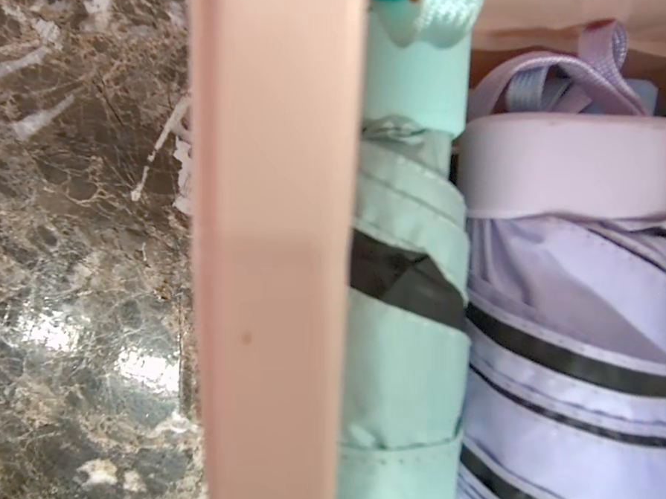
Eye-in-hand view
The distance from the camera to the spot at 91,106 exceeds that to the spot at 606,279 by five centimetres.
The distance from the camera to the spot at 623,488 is twelve centimetres.
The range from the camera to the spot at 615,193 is twelve centimetres.
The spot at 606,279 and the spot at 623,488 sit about four centimetres from each other.
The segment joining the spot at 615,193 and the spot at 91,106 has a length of fifteen centimetres.
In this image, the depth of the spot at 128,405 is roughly nineteen centimetres.
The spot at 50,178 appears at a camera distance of sixteen centimetres.
